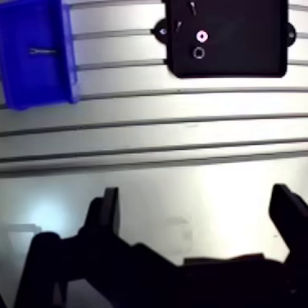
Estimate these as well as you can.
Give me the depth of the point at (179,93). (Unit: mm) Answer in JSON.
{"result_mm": 513}
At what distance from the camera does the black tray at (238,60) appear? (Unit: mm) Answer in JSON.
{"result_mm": 490}
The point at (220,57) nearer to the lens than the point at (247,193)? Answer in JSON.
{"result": true}
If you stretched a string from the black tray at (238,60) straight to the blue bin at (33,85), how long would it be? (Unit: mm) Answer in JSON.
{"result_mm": 339}
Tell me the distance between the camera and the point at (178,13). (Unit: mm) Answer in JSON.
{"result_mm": 450}
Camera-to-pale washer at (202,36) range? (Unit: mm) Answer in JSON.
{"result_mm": 467}
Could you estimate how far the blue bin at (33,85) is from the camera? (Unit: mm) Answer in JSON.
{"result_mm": 477}
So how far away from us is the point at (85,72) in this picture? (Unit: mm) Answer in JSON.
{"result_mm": 482}
